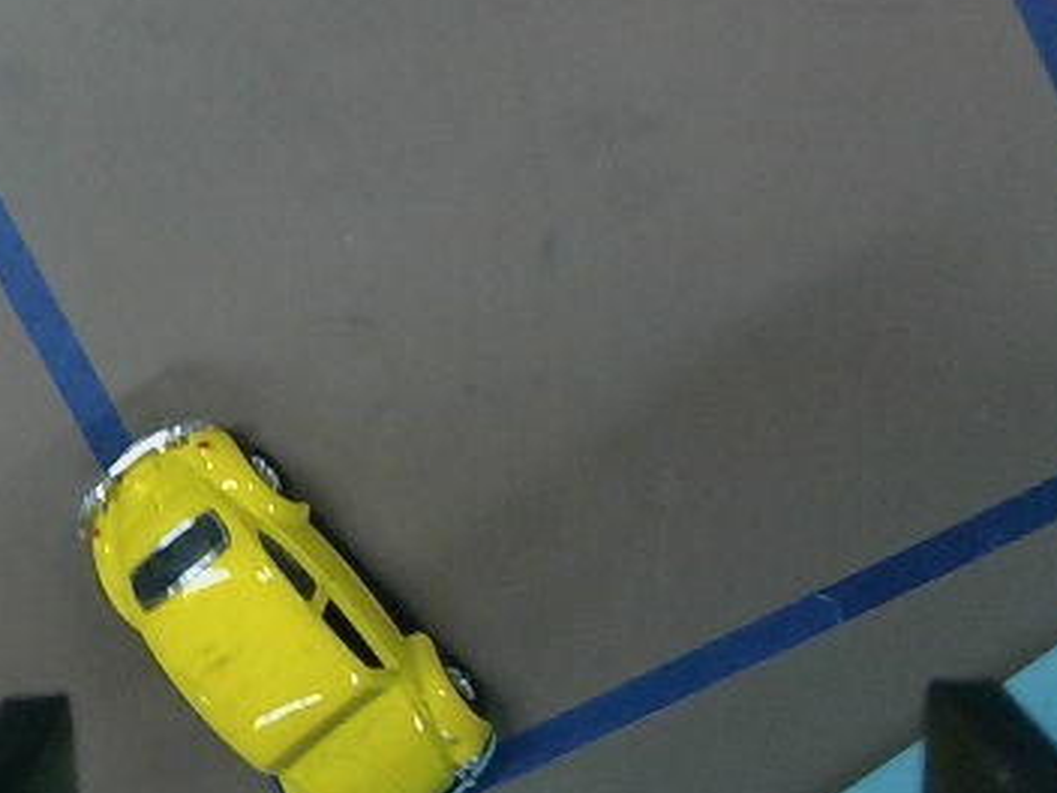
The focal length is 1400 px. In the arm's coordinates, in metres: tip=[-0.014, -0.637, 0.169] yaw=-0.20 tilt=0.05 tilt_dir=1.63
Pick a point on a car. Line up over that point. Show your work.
Car: pixel (343, 704)
Spot straight below the gripper: (449, 411)
Gap right in the picture ≈ -0.027 m
Gap up in the picture ≈ -0.060 m
Picture right, in the arm's axes = (cos(yaw), sin(yaw)) = (cos(-0.20), sin(-0.20)) = (0.980, -0.199)
Picture up, in the arm's axes = (-sin(yaw), cos(yaw)) = (0.199, 0.980)
Move = gap right × picture right + gap up × picture up = -0.027 × (0.980, -0.199) + (-0.060) × (0.199, 0.980) = (-0.038, -0.053) m
Target = tip + move = (-0.014, -0.637) + (-0.038, -0.053) = (-0.052, -0.690) m
Distance to move = √((-0.038)² + (-0.053)²) = 0.065 m
Lined up before moving (within 0.02 m)? 0.065 ≥ 0.02, so no
